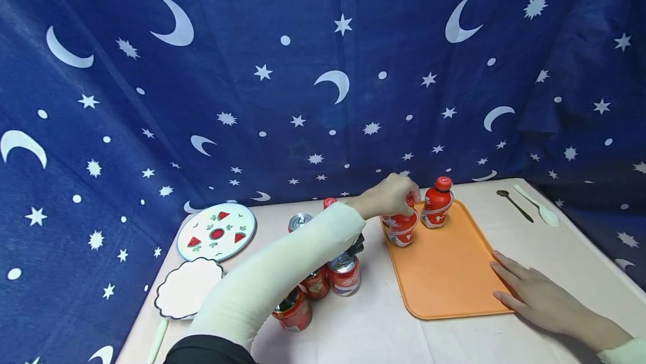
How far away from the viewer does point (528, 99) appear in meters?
0.521

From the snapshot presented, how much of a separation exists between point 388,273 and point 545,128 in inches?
19.48

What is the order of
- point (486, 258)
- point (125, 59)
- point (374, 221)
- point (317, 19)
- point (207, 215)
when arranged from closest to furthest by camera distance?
point (317, 19) < point (125, 59) < point (486, 258) < point (374, 221) < point (207, 215)

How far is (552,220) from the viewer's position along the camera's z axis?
61.1 cm

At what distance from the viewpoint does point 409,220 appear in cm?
53.0

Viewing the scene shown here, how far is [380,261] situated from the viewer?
0.597 m

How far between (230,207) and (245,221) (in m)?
0.083

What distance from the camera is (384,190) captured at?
0.432m

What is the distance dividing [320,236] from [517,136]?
21.76 inches

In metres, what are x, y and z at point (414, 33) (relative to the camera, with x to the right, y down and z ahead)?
(0.142, -0.254, 0.390)

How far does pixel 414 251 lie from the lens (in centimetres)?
59.2

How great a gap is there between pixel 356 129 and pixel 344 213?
8.67 inches

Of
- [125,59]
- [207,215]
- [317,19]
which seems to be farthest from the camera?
[207,215]

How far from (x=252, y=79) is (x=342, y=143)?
0.741 ft

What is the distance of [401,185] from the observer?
43.4 cm

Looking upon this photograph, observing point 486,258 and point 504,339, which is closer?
point 504,339

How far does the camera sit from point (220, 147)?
0.544 m

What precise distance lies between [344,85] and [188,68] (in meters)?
0.251

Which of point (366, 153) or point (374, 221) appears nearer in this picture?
point (366, 153)

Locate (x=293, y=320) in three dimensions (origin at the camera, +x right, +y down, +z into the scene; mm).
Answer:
(-51, 265, 446)

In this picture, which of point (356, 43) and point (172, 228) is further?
point (172, 228)

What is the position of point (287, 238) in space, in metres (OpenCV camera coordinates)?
(-0.051, 0.090, 0.370)

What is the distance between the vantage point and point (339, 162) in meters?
0.596
